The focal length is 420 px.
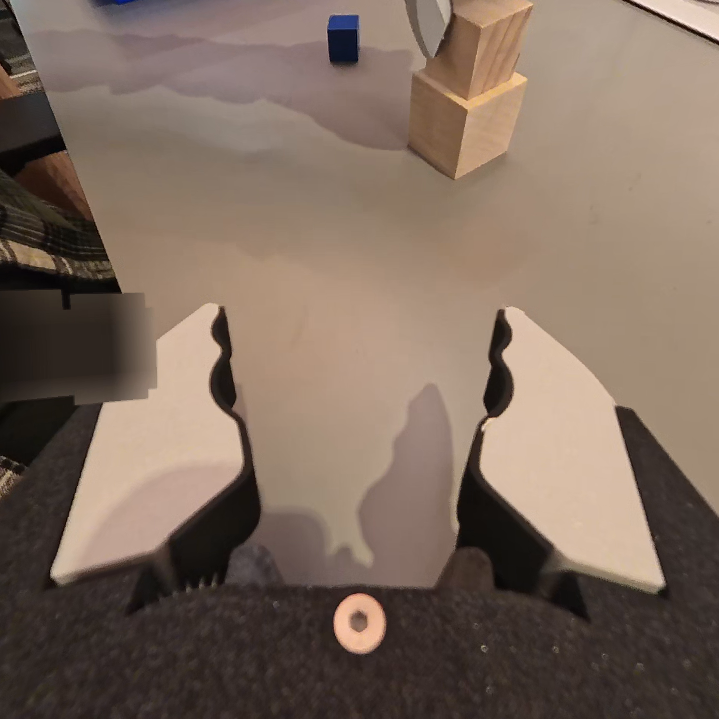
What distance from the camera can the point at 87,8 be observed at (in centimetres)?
41.2

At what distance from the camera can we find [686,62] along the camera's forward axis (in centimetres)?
33.2

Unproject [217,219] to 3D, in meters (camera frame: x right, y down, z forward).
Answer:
(-0.093, -0.093, 0.269)

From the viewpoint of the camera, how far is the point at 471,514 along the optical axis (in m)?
0.077

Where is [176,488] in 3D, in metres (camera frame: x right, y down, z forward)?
(-0.030, 0.021, 0.070)

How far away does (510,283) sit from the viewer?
23.8cm

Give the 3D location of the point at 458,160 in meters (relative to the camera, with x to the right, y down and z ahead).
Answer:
(0.064, -0.131, 0.264)

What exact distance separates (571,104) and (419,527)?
0.331m

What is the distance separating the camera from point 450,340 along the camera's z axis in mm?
222

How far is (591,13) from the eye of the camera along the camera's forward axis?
375 mm

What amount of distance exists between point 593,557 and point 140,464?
7.4 centimetres

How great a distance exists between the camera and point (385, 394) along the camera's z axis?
21.0 cm

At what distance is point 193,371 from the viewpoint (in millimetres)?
95

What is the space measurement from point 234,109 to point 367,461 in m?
0.299

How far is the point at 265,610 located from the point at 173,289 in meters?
0.228

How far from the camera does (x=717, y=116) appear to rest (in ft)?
0.981
